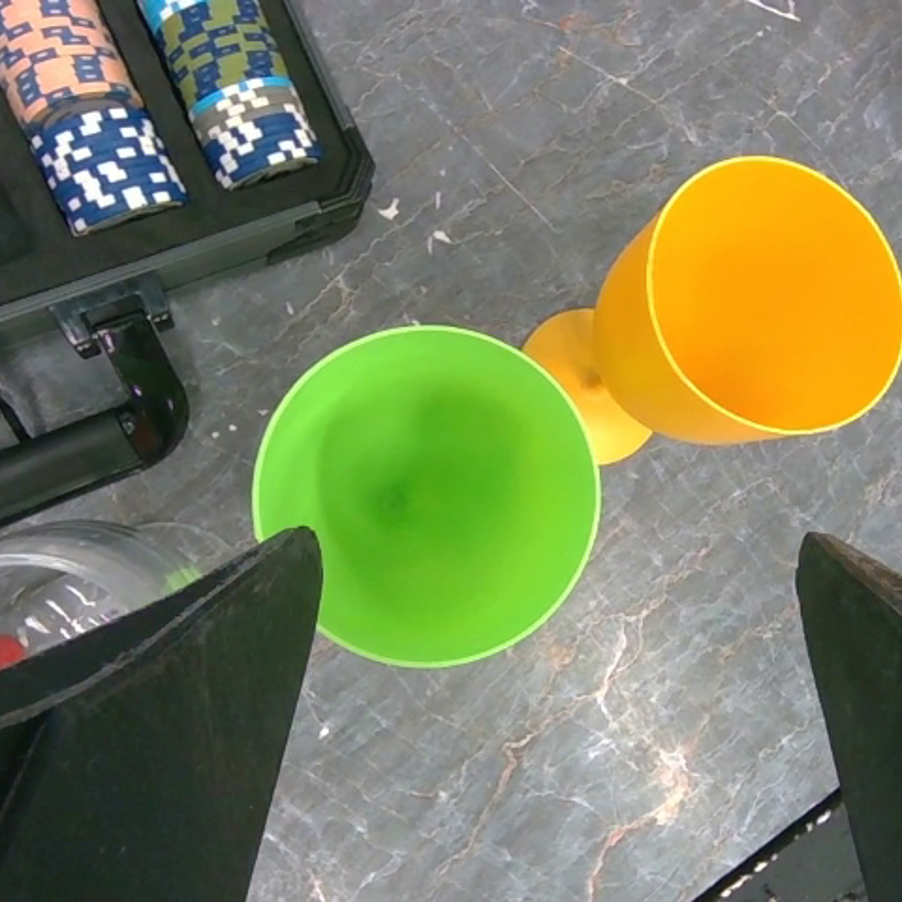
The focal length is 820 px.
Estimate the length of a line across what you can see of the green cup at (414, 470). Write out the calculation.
Actual size ≈ 8.4 cm
Opposite edges: (334, 354), (528, 633)
Size in the image = sqrt((528 - 334)^2 + (633 - 354)^2) = 340 px
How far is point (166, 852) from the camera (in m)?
0.091
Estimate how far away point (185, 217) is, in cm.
28.8
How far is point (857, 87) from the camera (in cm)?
45.2
